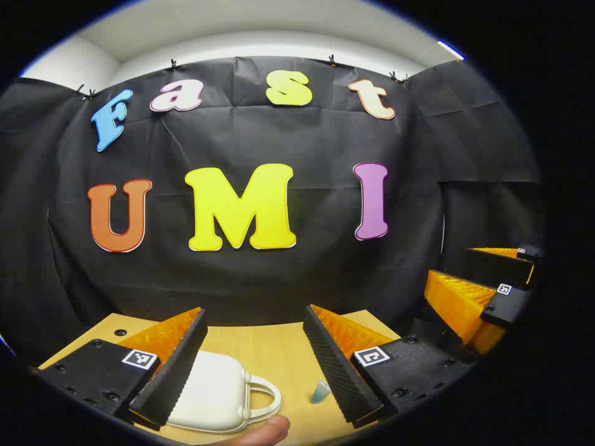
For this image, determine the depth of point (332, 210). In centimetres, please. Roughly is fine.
~62 centimetres
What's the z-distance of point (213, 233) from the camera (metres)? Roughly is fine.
~0.54 metres
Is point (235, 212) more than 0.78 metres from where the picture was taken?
No
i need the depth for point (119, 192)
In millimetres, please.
~460 millimetres
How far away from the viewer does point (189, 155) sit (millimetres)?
~522 millimetres
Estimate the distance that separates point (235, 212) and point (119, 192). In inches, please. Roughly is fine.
~17 inches
